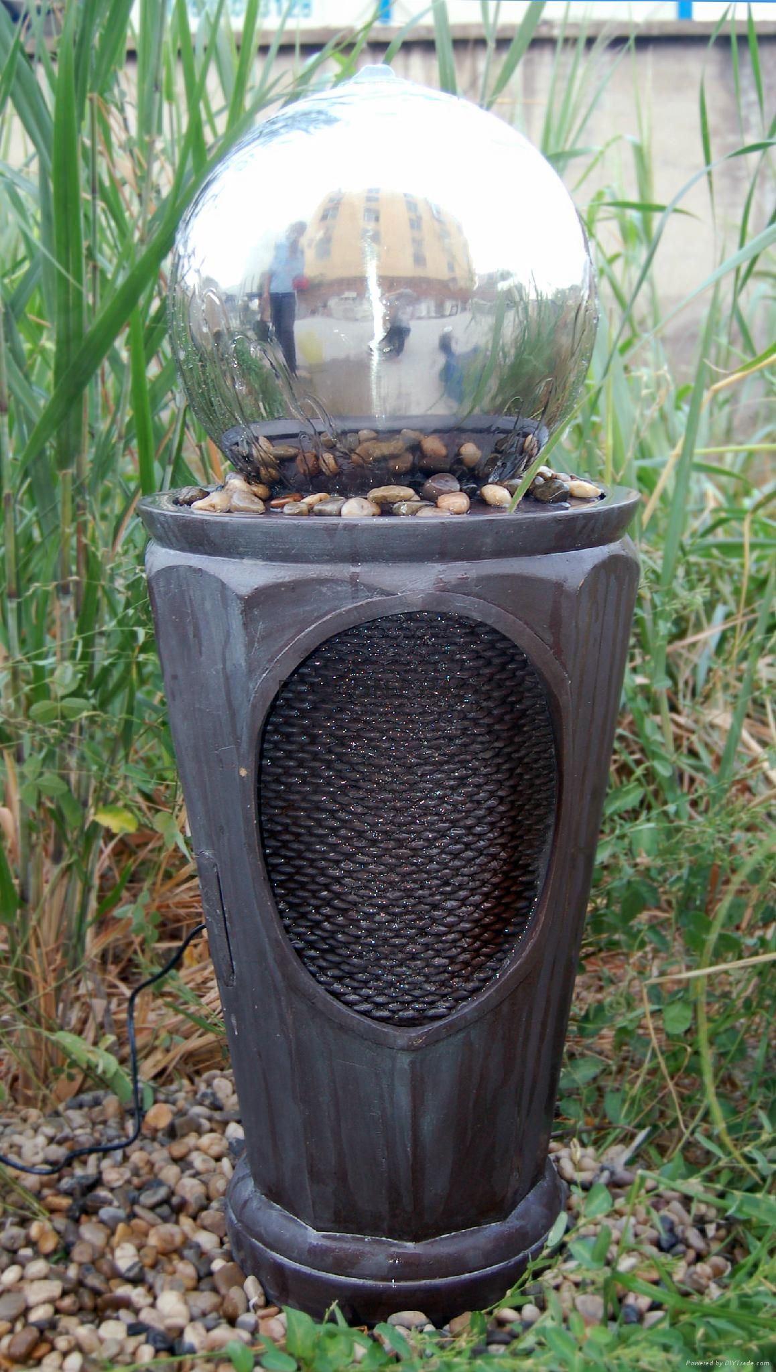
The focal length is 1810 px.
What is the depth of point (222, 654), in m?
1.207
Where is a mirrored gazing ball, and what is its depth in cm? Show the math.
Position in the image: (380, 268)
Edge pixels: (171, 280), (591, 264)
Size in the image = √((591 − 171)² + (280 − 264)²) = 420 px
True size ≈ 27.8 cm
Distance = focal length × true size ÷ size in the image = 1810 × 27.8 ÷ 420 = 119.8 cm
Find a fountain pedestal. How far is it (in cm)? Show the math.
Position in the image: (396, 869)
Edge pixels: (396, 519), (396, 1308)
Size in the image = 1308 − 519 = 789 px
True size ≈ 54.9 cm
Distance = focal length × true size ÷ size in the image = 1810 × 54.9 ÷ 789 = 125.9 cm
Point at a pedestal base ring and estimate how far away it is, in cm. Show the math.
Position in the image: (386, 1260)
Edge pixels: (235, 1257), (537, 1254)
Size in the image = √((537 − 235)² + (1257 − 1254)²) = 302 px
True size ≈ 22.4 cm
Distance = focal length × true size ÷ size in the image = 1810 × 22.4 ÷ 302 = 134.3 cm
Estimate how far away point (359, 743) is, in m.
1.219
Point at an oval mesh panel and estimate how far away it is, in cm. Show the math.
Position in the image: (408, 811)
Edge pixels: (392, 1021), (421, 613)
Size in the image = √((421 − 392)² + (1021 − 613)²) = 409 px
True size ≈ 28.0 cm
Distance = focal length × true size ÷ size in the image = 1810 × 28.0 ÷ 409 = 123.9 cm
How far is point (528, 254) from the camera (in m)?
1.199
